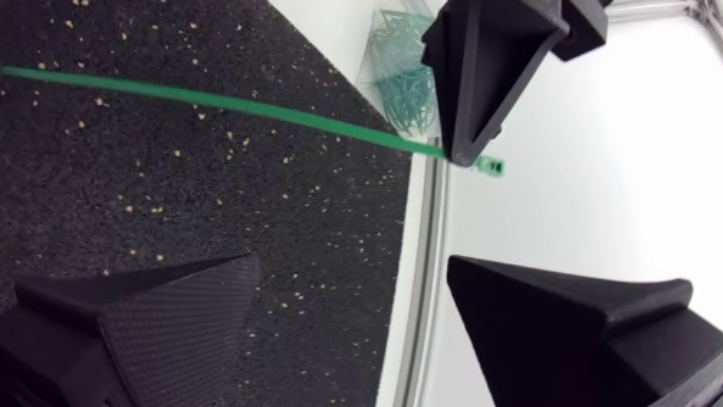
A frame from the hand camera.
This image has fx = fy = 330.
Input: Which one's nearer, point <338, 404> or point <509, 181>?
Output: point <338, 404>
Input: Could you estimate how much farther point <122, 118> is from the camera than point <82, 187> (centimeters)? Digits only.
Output: 2.5
Input: Can you tell if point <256, 58> is closer to the camera than point <210, 6>? (Y/N)
Output: N
Input: distance camera point <604, 30>
Give it in centimeters. Digits only.
Output: 13.4
Input: Say how far point <338, 404> is from point <210, 6>. Give it in centimeters. Digits only.
Output: 46.1
Input: how far is point <82, 187> from point <604, 30> in real life
Give it in centimeters. Digits only.
Output: 34.7
